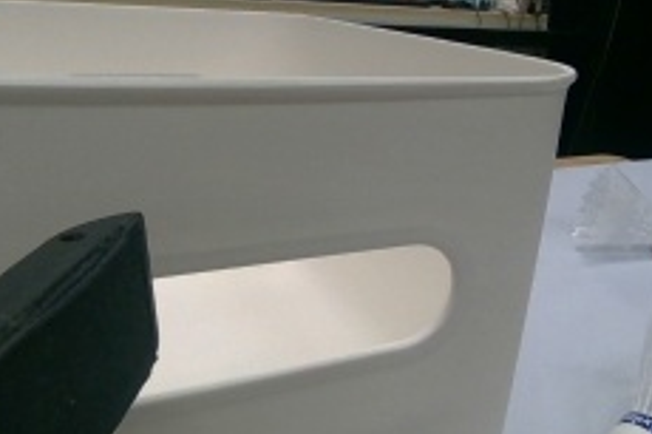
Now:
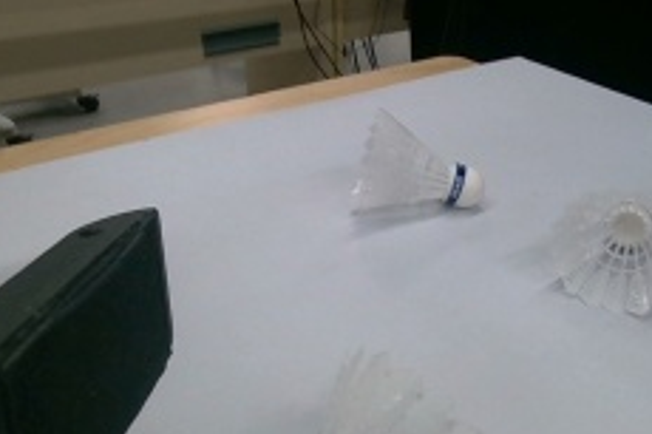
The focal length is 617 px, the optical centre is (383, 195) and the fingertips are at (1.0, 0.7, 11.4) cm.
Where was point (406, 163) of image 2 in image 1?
[629, 211]
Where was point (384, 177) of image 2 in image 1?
[606, 222]
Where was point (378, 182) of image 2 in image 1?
[600, 226]
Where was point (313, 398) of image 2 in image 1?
[597, 362]
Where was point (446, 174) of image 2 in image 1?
out of view
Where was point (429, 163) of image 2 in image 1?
[646, 214]
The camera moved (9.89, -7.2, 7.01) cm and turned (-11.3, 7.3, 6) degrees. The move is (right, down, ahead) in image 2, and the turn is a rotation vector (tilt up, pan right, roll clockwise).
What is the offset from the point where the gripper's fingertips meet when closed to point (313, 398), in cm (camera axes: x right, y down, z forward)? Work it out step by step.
Match in image 1: (597, 362)
Lens distortion: small
Without the rotation = (597, 362) rotated by (11.3, -7.3, -6) degrees = (516, 215)
Disparity in x = 516 - 313 = 203 px
Pixels from centre = 516 - 383 = 133 px
Depth = (focal length · move right - pixels from centre · move ahead) / disparity = (617 · 9.89 - 133 · 7.01) / 203 = (6102.13 - 932.33) / 203 = 5169.8 / 203 = 25.5 cm
Right of the camera = (x - centre x) · depth / focal length = (313 - 383) · 25.5 / 617 = -2.9 cm
Down from the camera = (y - centre y) · depth / focal length = (398 - 195) · 25.5 / 617 = 8.4 cm
From the fingertips = (right, down, depth) - fingertips = (-2.9, 8.4, 25.5) - (1.0, 0.7, 11.4) = (-3.9, 7.7, 14.1) cm
Between the fingers? no
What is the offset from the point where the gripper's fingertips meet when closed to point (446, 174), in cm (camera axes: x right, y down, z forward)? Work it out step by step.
Match in image 1: out of view, so can't triangulate
Estimated depth ≈ 37.4 cm
Right of the camera = (x - centre x) · depth / focal length = (446 - 383) · 37.4 / 617 = 3.8 cm
Down from the camera = (y - centre y) · depth / focal length = (174 - 195) · 37.4 / 617 = -1.3 cm
From the fingertips = (right, down, depth) - fingertips = (3.8, -1.3, 37.4) - (1.0, 0.7, 11.4) = (2.8, -2.0, 26.0) cm
Between the fingers? no
